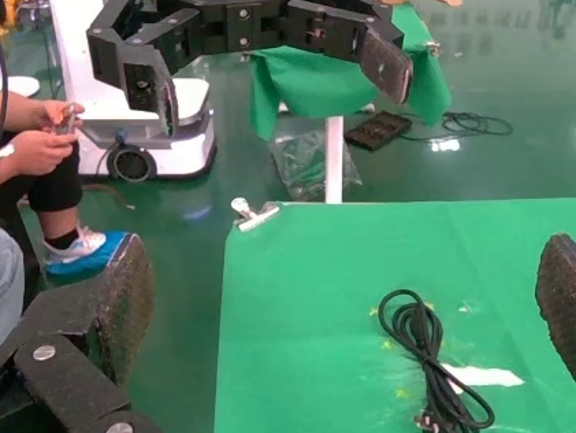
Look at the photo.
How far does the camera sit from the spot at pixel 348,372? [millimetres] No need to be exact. 648 mm
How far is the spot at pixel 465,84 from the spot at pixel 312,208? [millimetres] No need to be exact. 2368 mm
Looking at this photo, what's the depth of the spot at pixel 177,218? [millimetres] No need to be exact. 2183 mm
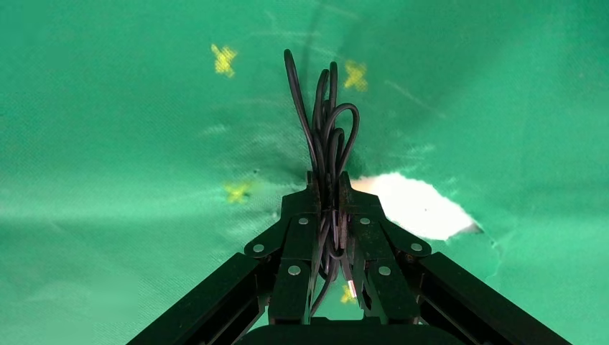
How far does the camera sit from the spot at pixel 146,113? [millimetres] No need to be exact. 157 mm
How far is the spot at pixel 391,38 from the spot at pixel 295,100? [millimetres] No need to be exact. 57 mm
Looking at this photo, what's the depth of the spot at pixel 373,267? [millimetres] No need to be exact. 90 mm
